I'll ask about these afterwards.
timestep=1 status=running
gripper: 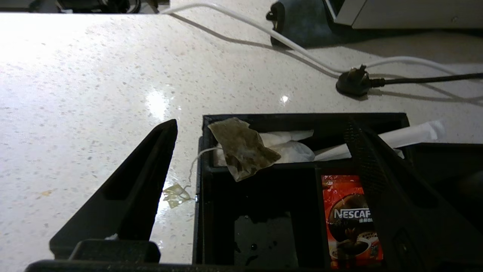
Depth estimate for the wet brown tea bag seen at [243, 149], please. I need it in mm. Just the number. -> 158
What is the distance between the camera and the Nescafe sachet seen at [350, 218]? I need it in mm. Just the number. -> 199
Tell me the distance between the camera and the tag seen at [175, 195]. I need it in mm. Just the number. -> 237
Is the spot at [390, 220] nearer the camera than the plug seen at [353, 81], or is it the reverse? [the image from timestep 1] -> spot at [390, 220]
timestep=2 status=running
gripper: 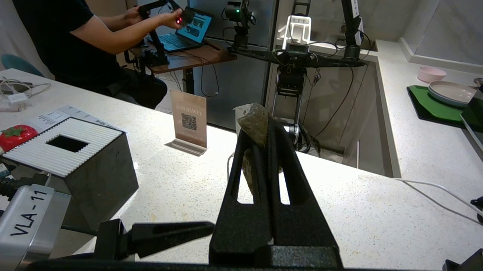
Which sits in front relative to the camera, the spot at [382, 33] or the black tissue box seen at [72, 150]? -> black tissue box seen at [72, 150]
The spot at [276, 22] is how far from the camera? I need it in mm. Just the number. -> 1637
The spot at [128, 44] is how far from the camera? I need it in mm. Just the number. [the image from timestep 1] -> 300
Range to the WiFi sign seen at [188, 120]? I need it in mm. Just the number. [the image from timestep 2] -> 618
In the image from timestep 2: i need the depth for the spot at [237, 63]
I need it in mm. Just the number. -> 1746
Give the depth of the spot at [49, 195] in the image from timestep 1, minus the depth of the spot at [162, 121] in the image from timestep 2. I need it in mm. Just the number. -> -538
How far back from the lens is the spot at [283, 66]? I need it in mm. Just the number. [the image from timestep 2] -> 1410
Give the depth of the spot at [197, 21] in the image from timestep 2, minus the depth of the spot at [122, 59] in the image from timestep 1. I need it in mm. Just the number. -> 1270
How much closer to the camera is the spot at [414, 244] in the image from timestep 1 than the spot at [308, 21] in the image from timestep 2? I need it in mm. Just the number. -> 1372
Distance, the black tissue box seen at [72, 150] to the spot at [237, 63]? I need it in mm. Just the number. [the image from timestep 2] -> 1472
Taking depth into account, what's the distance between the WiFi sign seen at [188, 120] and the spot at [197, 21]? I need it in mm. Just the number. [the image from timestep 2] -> 1188
